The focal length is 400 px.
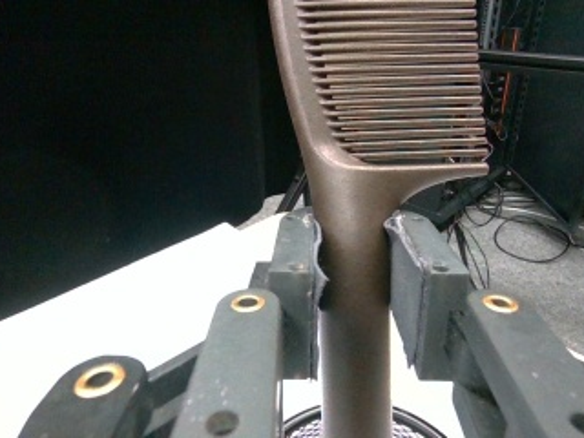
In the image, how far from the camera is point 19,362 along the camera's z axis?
0.325m

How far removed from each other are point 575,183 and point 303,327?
155.4 centimetres

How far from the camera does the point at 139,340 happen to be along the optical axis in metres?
0.334

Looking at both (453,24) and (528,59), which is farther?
(528,59)

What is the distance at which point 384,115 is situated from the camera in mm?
94

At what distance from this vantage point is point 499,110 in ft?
5.537

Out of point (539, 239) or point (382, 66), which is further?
point (539, 239)

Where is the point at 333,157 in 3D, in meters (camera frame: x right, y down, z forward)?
(0.010, -0.014, 0.093)

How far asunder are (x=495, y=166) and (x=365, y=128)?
6.389 feet

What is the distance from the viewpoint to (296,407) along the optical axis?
10.55 inches

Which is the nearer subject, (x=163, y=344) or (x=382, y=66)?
(x=382, y=66)

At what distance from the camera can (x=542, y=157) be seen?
58.64 inches

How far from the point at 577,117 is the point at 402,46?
152.5 centimetres

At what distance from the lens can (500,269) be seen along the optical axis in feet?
4.480

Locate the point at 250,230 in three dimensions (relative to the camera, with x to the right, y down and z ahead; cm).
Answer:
(-5.1, 1.5, 50.5)

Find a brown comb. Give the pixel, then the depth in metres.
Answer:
(362, 165), 0.093 metres

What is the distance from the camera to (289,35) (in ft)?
0.304

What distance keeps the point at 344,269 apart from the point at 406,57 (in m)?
0.053
